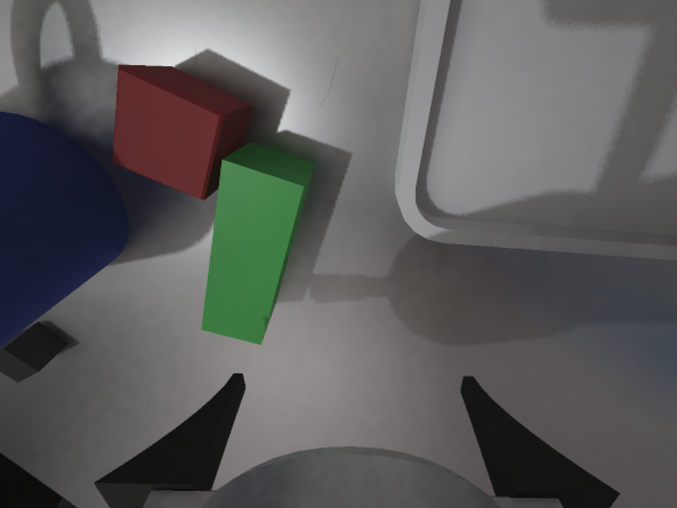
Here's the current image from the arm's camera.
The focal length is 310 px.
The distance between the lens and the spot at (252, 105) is 130 mm.
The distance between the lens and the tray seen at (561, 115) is 122 mm.
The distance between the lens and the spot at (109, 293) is 189 mm.
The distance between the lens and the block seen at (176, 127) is 104 mm.
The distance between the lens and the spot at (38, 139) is 130 mm.
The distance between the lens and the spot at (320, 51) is 119 mm.
